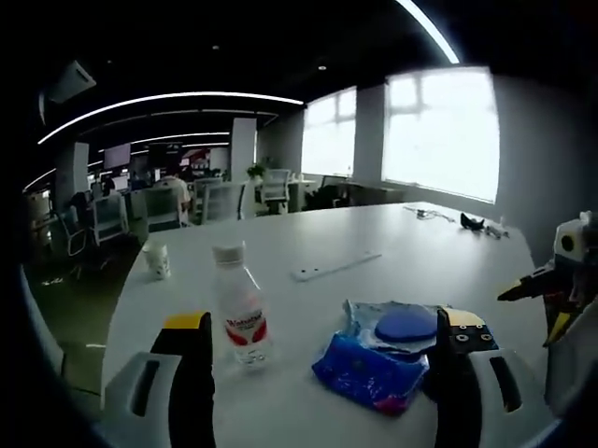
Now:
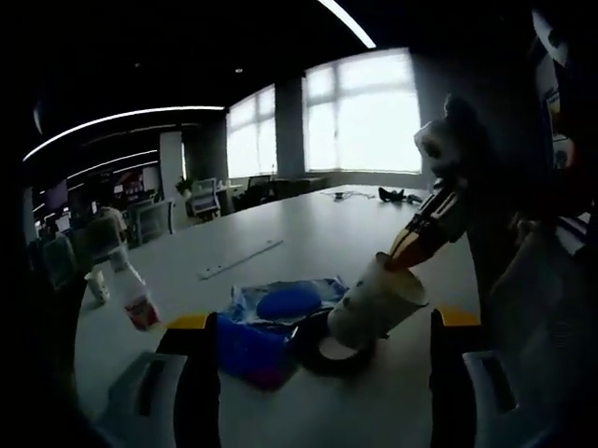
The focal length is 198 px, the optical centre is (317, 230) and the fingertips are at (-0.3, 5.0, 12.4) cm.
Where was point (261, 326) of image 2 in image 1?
[385, 351]
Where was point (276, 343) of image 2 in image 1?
[413, 373]
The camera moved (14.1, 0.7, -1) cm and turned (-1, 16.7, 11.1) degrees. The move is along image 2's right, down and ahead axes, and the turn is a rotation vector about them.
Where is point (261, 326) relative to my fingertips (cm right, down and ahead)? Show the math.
Match in image 1: (385, 351)
Lens distortion: too large to triangulate
Estimated depth ≈ 26.6 cm
Right of the camera ≈ -8.6 cm
Down from the camera ≈ 14.6 cm
Offset = (right, down, depth) − fingertips = (-8.6, 14.6, 26.6) − (-0.3, 5.0, 12.4) = (-8.3, 9.6, 14.2) cm
If I closed now, would that point be between the fingertips? no
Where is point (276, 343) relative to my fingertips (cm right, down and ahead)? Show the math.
Match in image 1: (413, 373)
Lens distortion: too large to triangulate
Estimated depth ≈ 21.5 cm
Right of the camera ≈ -5.2 cm
Down from the camera ≈ 14.1 cm
Offset = (right, down, depth) − fingertips = (-5.2, 14.1, 21.5) − (-0.3, 5.0, 12.4) = (-4.9, 9.1, 9.1) cm
If I closed now, would that point be between the fingertips? no
